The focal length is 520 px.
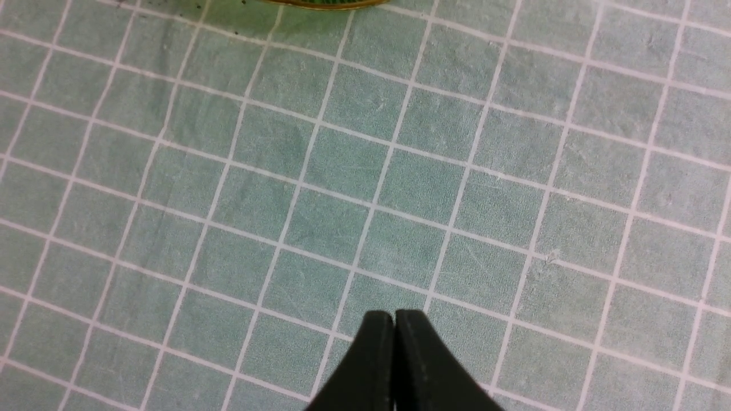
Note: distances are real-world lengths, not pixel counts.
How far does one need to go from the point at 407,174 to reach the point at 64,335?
0.774 ft

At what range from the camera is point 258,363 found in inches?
12.24

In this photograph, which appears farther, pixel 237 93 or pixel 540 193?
pixel 237 93

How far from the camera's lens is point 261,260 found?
1.042ft

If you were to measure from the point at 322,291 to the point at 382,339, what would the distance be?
217 millimetres

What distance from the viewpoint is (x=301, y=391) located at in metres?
0.306

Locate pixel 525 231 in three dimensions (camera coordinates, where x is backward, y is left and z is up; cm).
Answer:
(-30.5, -8.7, -1.0)

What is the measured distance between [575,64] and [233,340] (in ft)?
0.871

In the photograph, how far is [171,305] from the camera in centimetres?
32.0

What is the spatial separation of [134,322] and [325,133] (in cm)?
16.6

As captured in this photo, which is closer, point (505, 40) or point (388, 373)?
point (388, 373)

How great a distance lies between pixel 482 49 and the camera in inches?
12.61

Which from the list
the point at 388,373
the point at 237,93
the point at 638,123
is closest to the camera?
the point at 388,373

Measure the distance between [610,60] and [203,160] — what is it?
10.11 inches

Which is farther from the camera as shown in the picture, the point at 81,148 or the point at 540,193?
the point at 81,148

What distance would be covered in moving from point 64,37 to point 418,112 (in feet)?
0.797

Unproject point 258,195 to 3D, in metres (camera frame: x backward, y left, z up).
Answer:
(-0.322, 0.073, 0.012)

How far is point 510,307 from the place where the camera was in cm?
30.0

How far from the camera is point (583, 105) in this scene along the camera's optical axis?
310 millimetres

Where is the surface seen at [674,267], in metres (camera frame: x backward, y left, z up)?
(-0.295, -0.169, -0.030)

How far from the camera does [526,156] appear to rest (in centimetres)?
31.0

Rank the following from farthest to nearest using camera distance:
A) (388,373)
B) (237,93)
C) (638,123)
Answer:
(237,93), (638,123), (388,373)

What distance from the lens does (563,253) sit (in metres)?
0.301
